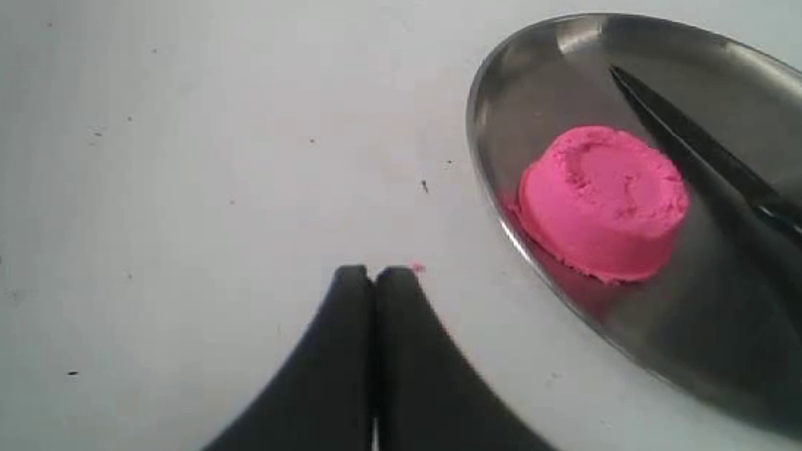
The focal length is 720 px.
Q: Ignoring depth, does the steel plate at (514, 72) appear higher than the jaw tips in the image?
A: Yes
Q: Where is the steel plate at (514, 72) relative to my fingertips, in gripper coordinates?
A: 3.2 in to the right, 1.5 in down and 11.1 in forward
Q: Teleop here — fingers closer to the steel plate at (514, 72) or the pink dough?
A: The pink dough
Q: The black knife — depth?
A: 15.5 in
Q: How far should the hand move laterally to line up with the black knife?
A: 7.0 in to the right
